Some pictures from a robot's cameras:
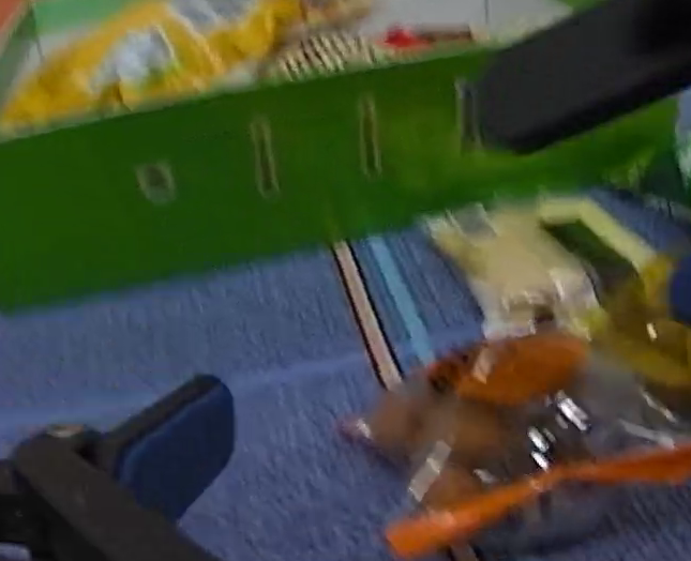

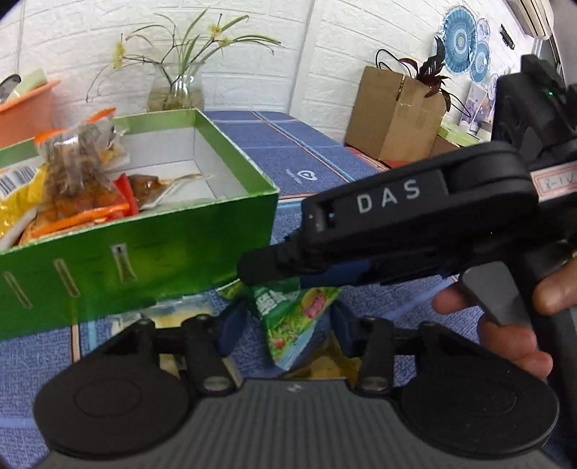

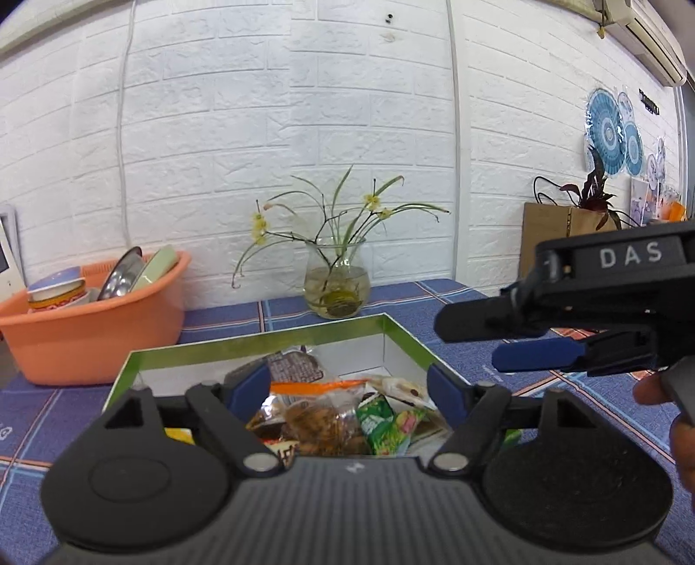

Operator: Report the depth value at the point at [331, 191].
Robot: Approx. 22.2 in.
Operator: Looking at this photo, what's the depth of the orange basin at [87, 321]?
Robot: Approx. 9.9 in.
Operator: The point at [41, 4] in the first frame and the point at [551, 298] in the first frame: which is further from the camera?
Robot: The point at [41, 4] in the first frame.
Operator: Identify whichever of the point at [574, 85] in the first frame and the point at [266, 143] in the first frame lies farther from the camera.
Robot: The point at [266, 143] in the first frame.
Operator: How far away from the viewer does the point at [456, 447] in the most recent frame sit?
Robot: Approx. 2.6 in.
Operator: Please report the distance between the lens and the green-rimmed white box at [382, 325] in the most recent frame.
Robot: Approx. 13.6 in.
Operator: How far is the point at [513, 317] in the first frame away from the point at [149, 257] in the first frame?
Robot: Approx. 5.0 in.
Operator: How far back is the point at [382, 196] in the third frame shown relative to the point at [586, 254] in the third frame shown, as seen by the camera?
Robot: Approx. 20.4 in.
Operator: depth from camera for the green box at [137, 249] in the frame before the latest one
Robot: Approx. 4.6 in.
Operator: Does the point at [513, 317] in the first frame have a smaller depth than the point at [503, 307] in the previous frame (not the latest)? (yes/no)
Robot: No.
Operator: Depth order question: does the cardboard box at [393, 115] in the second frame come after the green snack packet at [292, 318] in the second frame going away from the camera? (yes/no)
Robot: Yes.
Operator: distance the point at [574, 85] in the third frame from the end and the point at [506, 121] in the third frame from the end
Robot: Approx. 0.4 in.
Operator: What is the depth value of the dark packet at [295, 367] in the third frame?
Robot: Approx. 9.5 in.
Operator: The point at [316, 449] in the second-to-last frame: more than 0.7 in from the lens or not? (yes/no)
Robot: Yes.
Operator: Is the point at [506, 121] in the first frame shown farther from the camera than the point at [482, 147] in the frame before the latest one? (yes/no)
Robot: Yes.
